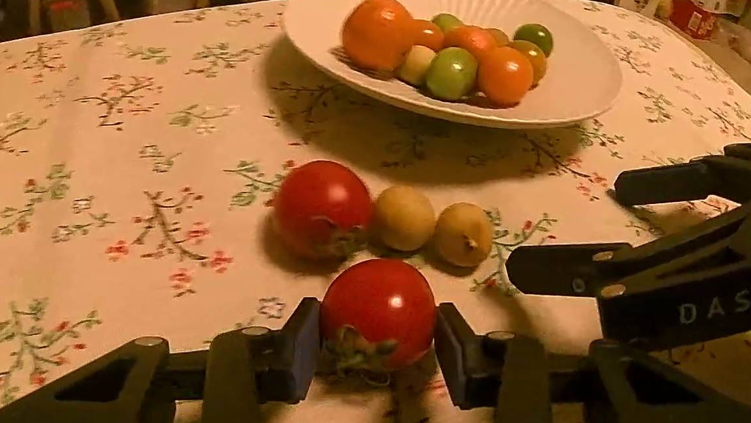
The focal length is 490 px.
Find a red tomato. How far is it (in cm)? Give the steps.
Location: (379, 308)
Edges: (377, 258), (377, 372)
Span in the image = 372 - 258 = 114 px
Physical span: about 3.4 cm
Distance = focal length * physical span / span in the image = 490 * 3.4 / 114 = 14.6 cm
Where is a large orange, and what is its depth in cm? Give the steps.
Location: (379, 29)
Edges: (357, 66), (399, 2)
Span in the image = sqrt((399 - 357)^2 + (66 - 2)^2) = 77 px
Physical span: about 4.2 cm
Distance = focal length * physical span / span in the image = 490 * 4.2 / 77 = 26.7 cm
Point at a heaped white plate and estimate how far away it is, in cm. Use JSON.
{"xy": [580, 85], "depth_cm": 27.5}
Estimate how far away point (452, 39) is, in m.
0.282
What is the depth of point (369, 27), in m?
0.245
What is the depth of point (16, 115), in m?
0.240
